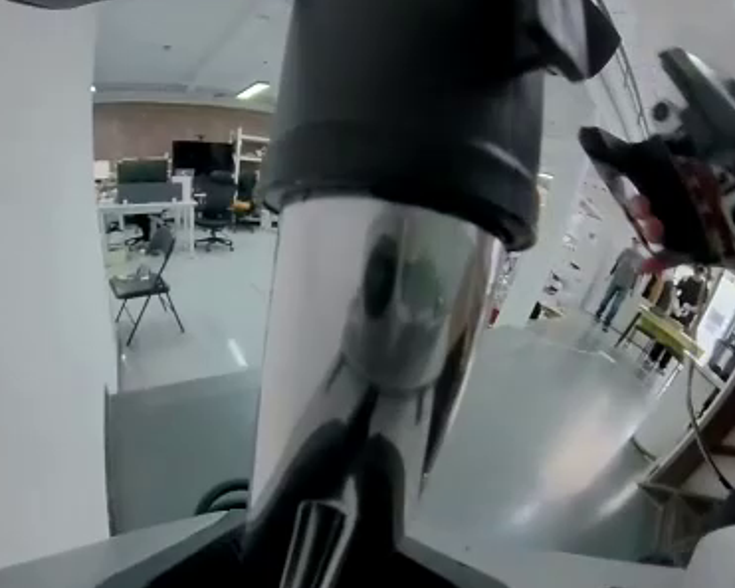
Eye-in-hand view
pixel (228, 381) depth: 55 in
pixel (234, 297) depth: 113 in
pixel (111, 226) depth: 128 in
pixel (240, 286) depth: 124 in
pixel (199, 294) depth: 108 in
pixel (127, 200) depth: 112 in
